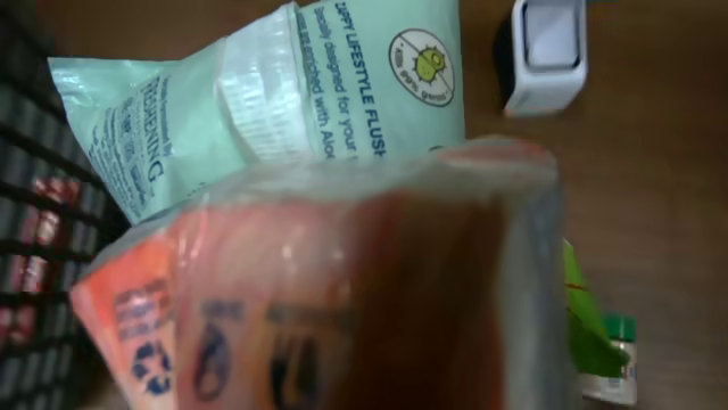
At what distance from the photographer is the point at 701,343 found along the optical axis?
15.99 inches

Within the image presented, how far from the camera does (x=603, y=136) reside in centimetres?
46.5

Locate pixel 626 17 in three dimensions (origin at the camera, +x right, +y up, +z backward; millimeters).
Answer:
(368, 266, -516)

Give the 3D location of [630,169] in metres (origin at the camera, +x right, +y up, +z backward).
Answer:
(0.330, 0.046, -0.456)

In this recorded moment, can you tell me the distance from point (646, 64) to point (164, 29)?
0.645 m

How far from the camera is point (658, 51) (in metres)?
0.504

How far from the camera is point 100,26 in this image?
1.539 feet

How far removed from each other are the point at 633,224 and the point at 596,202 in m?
0.050

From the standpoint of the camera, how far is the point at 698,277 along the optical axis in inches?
16.79

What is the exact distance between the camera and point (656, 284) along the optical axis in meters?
0.422

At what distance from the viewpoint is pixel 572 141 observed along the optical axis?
0.459 m

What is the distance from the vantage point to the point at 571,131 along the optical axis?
1.516 ft
